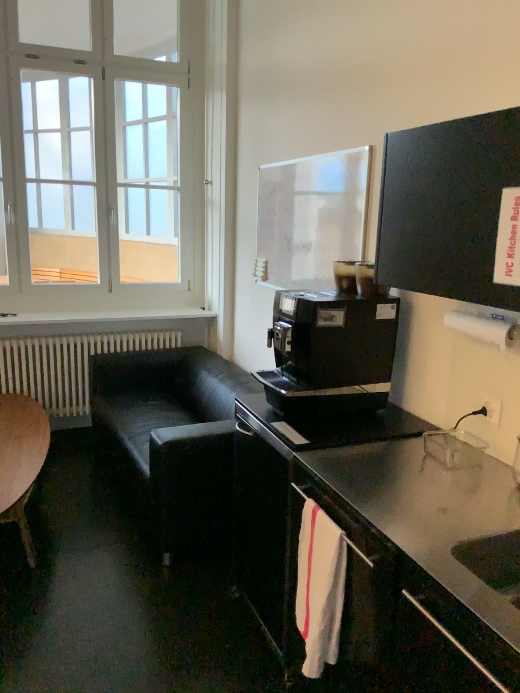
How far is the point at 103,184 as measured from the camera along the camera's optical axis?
13.6 ft

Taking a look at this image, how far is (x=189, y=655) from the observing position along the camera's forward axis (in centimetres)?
215

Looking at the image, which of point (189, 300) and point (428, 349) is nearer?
point (428, 349)

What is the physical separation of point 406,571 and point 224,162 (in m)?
3.23

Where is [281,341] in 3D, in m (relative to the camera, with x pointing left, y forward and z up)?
(-0.09, 2.14, -0.01)

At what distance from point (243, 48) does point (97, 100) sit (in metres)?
1.15

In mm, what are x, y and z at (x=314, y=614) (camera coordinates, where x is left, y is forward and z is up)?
(-160, 1652, -798)

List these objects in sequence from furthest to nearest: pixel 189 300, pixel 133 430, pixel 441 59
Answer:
1. pixel 189 300
2. pixel 133 430
3. pixel 441 59

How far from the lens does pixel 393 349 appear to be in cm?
220

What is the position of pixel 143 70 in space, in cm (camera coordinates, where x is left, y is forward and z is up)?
(85, 419, 197)

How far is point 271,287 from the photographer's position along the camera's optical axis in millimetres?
3438

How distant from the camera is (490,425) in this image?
71.7 inches

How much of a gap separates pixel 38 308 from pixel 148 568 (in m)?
2.28

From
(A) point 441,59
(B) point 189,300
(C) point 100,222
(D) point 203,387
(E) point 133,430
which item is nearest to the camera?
(A) point 441,59

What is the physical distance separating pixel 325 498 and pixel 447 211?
2.72 ft

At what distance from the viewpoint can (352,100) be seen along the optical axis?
247cm

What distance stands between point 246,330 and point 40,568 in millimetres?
1920

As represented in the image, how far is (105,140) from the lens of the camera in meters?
4.09

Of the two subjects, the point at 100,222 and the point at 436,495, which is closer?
the point at 436,495

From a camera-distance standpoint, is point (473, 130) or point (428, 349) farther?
point (428, 349)

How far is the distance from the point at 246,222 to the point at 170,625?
2441 mm

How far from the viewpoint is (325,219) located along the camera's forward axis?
2703mm

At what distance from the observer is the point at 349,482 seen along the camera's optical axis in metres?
1.63
